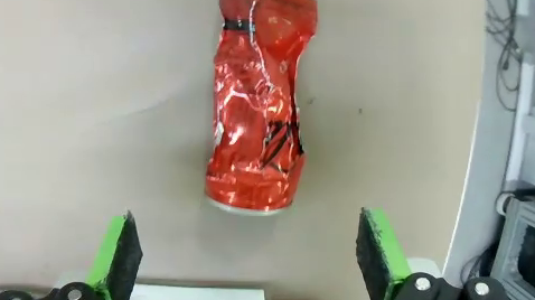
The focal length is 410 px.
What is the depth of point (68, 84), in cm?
23.8
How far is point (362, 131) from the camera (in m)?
0.253
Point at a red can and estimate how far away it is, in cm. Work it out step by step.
Location: (261, 106)
Edge pixels: (214, 87), (296, 94)
Span in the image = sqrt((296 - 214)^2 + (94 - 87)^2) = 82 px
Real span: about 4.4 cm
Depth = focal length * real span / span in the image = 410 * 4.4 / 82 = 22.0 cm
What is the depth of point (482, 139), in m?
1.175
